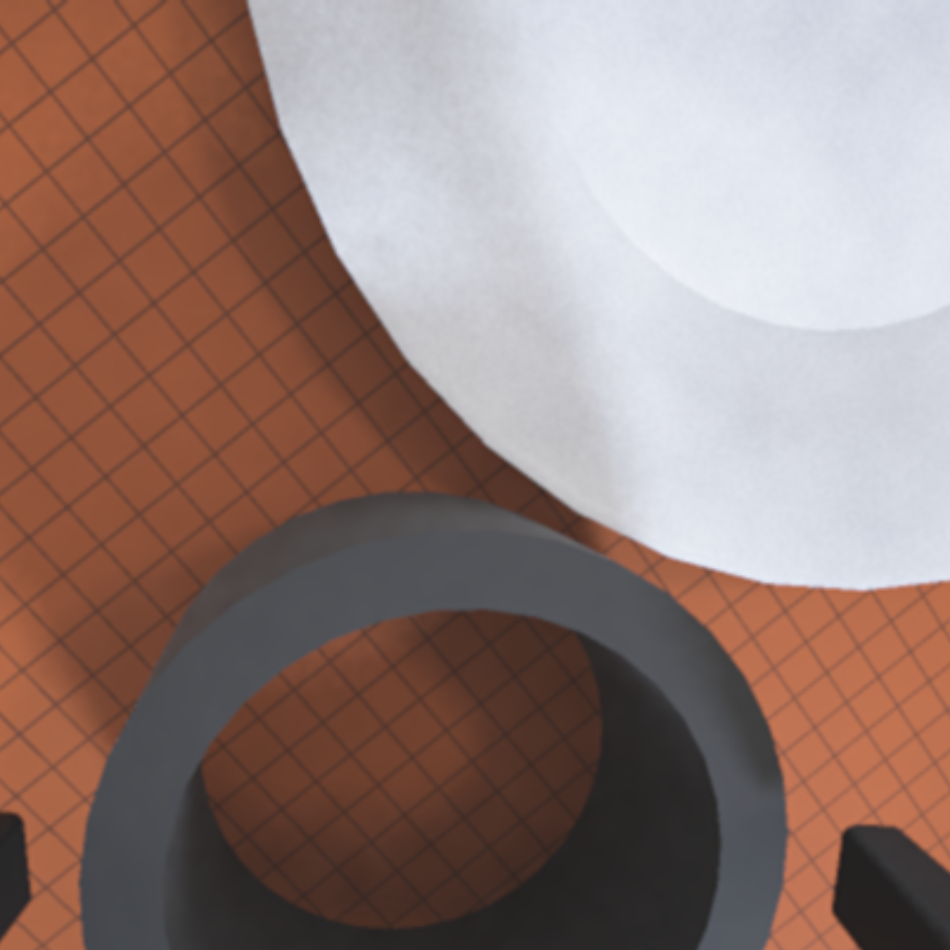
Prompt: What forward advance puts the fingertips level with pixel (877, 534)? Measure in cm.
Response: 4.6 cm

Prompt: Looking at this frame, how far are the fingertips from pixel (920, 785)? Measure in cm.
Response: 12.5 cm

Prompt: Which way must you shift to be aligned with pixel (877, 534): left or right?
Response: right

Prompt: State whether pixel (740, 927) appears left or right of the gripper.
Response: right

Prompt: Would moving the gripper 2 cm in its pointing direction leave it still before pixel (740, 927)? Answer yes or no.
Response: no

